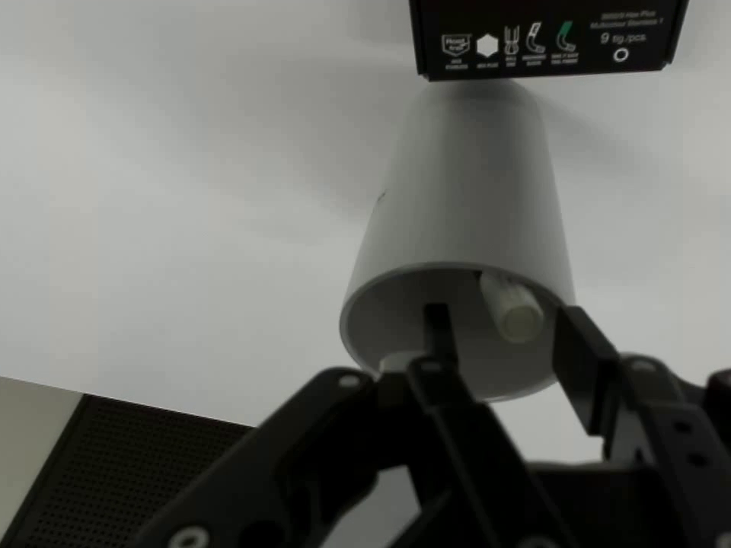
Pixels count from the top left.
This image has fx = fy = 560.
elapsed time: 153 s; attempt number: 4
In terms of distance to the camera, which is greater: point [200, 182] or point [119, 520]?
Looks like point [119, 520].
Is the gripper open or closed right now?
The gripper is open, with a gap between its black fingers.
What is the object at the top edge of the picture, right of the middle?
It is a black box with white text and small icons printed on it.
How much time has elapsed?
153 s
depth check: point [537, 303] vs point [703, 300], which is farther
Probably point [703, 300].
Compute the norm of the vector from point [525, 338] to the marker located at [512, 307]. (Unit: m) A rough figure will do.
I'd say 0.01 m.
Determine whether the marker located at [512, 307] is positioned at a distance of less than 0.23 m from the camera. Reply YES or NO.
YES
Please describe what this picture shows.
A white cup lies on its side on a white surface with its opening towards the camera, and a white, pen-like object is inside it. A black box with white printing and small icons is at the top edge. The black fingers of a gripper reach in from the bottom, and a dark perforated panel shows in the lower left corner.
